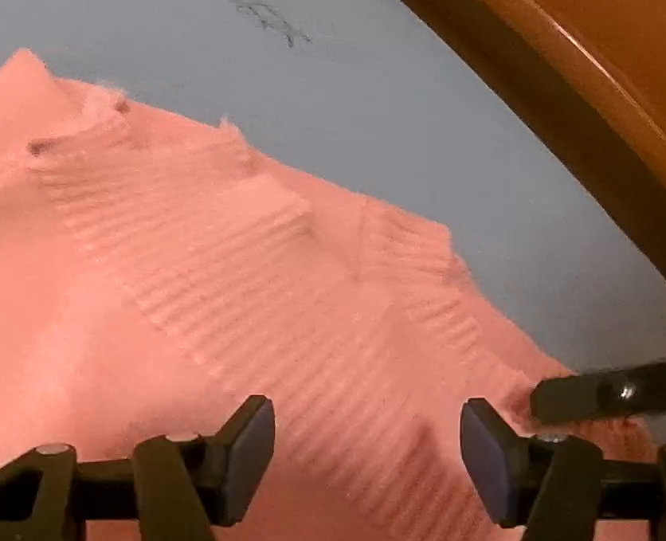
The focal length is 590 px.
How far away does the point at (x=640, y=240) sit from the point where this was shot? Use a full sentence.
The distance between the lens and the point at (x=640, y=240) is 39.6 centimetres.
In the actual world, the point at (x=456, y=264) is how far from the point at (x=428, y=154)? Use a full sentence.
Going straight from the point at (x=456, y=264) to the point at (x=428, y=154) covers 8.0 centimetres.
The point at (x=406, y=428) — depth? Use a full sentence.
The distance from the camera to the point at (x=406, y=428) is 21.5 centimetres.
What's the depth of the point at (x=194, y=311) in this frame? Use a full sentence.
The point at (x=194, y=311) is at a depth of 20.1 centimetres.
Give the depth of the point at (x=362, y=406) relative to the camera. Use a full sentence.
The camera sees the point at (x=362, y=406) at a depth of 21.2 centimetres.
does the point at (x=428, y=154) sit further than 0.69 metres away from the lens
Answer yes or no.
No.
